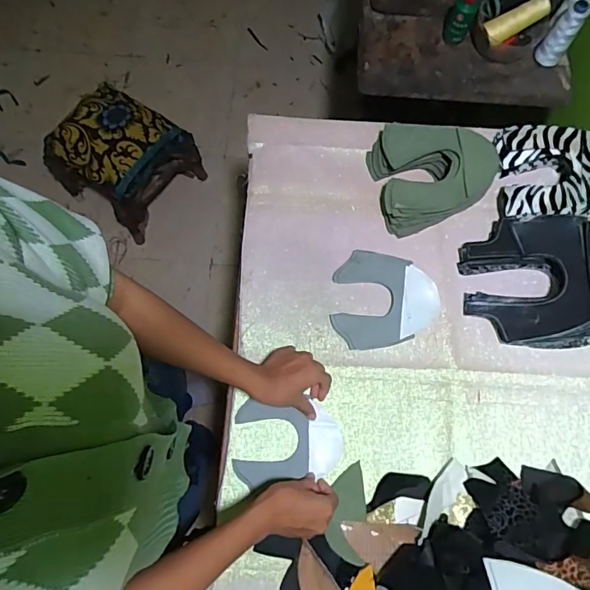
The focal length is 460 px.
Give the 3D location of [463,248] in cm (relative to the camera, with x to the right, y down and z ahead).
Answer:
(26.9, -7.5, 73.3)

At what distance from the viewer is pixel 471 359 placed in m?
0.696

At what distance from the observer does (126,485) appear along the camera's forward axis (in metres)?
0.285

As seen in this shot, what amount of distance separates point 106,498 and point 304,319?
0.468 m

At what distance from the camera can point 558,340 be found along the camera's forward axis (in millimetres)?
678

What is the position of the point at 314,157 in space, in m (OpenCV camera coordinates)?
(0.035, -0.241, 0.805)

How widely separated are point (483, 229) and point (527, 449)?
0.343m

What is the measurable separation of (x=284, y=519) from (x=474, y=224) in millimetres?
538

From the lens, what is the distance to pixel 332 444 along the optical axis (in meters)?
0.649

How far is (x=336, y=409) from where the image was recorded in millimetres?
679

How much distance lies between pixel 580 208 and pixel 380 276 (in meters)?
0.329

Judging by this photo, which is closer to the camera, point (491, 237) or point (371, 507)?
point (371, 507)

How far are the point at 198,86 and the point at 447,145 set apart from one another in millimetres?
1377

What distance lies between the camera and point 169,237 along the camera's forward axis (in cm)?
160.4

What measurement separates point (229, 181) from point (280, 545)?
4.129 ft

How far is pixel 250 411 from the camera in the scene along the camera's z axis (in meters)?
0.672

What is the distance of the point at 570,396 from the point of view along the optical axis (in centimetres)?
68.5

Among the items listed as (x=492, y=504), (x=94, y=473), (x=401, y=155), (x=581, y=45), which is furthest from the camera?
(x=581, y=45)

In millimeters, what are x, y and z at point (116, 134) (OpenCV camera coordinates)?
(-487, -439, 1258)

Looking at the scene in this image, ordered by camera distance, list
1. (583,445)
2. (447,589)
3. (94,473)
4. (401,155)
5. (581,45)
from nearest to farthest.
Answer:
(94,473) < (447,589) < (583,445) < (401,155) < (581,45)

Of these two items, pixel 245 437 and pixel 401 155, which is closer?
pixel 245 437

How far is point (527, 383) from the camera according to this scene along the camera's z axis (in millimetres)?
689
